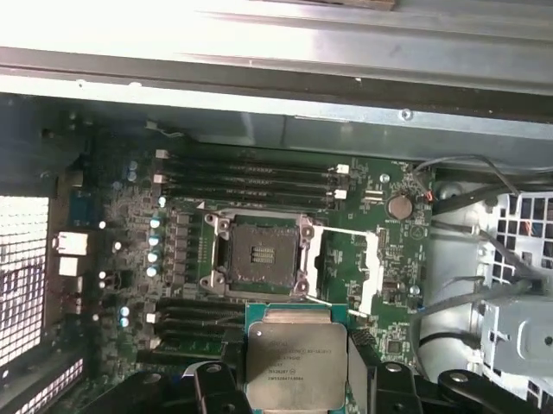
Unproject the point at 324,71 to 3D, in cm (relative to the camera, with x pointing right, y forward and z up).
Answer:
(4.5, 32.0, 13.2)

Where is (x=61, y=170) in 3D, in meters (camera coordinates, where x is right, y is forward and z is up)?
(-0.153, 0.242, 0.029)

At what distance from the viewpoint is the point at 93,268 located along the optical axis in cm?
29.1

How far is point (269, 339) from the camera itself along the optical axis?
0.467 ft

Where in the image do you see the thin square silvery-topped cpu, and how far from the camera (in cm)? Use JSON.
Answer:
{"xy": [295, 363], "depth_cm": 14.2}

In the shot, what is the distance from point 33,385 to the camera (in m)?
0.228

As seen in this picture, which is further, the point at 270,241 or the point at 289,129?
the point at 270,241

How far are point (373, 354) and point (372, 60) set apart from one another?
280 millimetres

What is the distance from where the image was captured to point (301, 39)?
1.042ft

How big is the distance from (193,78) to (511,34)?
1.054 feet

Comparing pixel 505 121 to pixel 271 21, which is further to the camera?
pixel 271 21

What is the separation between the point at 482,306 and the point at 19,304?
1.233ft

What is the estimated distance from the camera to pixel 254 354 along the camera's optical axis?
14.2 cm

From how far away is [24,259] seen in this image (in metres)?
0.236

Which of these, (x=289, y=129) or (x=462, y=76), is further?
(x=462, y=76)

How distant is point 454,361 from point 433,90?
0.273 meters

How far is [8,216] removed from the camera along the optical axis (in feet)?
0.720

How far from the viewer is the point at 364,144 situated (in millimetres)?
253
